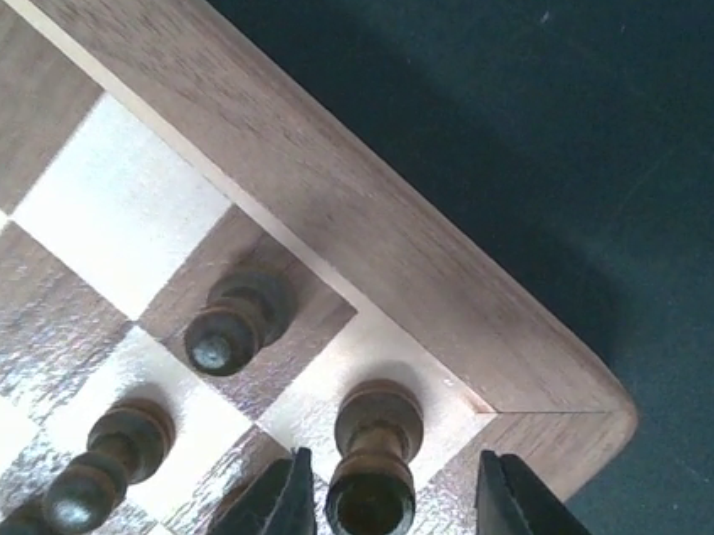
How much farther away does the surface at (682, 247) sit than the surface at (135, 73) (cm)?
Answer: Approx. 2 cm.
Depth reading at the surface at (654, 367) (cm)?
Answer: Approx. 14 cm.
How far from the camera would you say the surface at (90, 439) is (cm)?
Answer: Approx. 12 cm.
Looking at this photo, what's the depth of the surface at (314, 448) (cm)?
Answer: Approx. 13 cm.
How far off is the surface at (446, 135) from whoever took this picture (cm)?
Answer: Approx. 14 cm.
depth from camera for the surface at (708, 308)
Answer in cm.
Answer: Approx. 14 cm.
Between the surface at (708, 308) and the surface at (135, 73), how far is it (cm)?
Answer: Approx. 13 cm.
